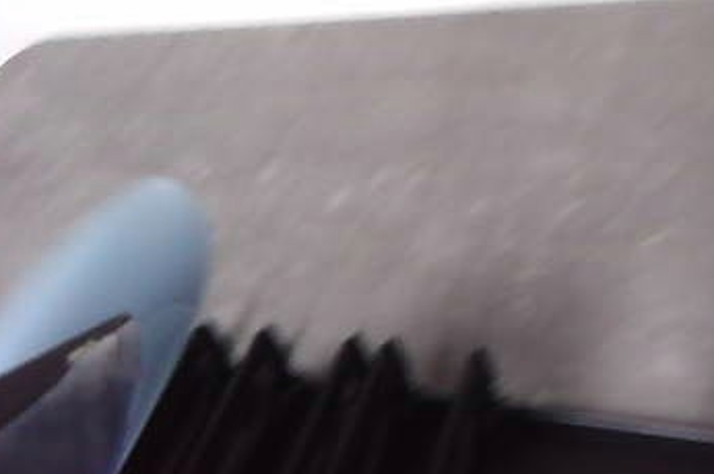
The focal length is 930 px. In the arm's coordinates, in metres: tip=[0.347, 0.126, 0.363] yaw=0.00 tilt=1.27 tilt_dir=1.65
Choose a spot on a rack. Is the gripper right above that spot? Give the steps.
Rack: pixel (397, 452)
Where the gripper would land: below the image
Error right in the image ≈ -0.115 m
Error up in the image ≈ 0.206 m
Image right, in the arm's axes = (cos(yaw), sin(yaw)) = (cos(0.00), sin(0.00)) = (1.000, 0.000)
Image up, in the arm's axes = (-sin(yaw), cos(yaw)) = (0.000, 1.000)
Move = error right * image right + error up * image up = -0.115 * (1.000, 0.000) + 0.206 * (0.000, 1.000) = (-0.115, 0.206) m
Goal = tip + move = (0.347, 0.126) + (-0.115, 0.206) = (0.232, 0.332) m
Distance to move = sqrt((-0.115)^2 + 0.206^2) = 0.236 m
Lined up (within 0.02 m)? 0.236 >= 0.02, so no
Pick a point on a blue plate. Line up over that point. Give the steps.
Blue plate: pixel (106, 266)
Where the gripper would land: below the image
Error right in the image ≈ -0.208 m
Error up in the image ≈ 0.216 m
Image right, in the arm's axes = (cos(yaw), sin(yaw)) = (cos(0.00), sin(0.00)) = (1.000, 0.000)
Image up, in the arm's axes = (-sin(yaw), cos(yaw)) = (0.000, 1.000)
Move = error right * image right + error up * image up = -0.208 * (1.000, 0.000) + 0.216 * (0.000, 1.000) = (-0.208, 0.216) m
Goal = tip + move = (0.347, 0.126) + (-0.208, 0.216) = (0.139, 0.342) m
Distance to move = sqrt((-0.208)^2 + 0.216^2) = 0.300 m
Lined up before moving (within 0.02 m)? 0.300 >= 0.02, so no
